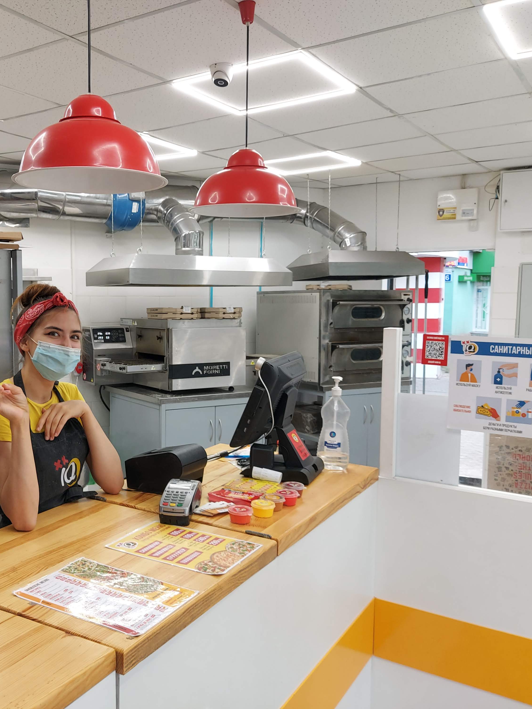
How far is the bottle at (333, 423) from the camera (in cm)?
227.5
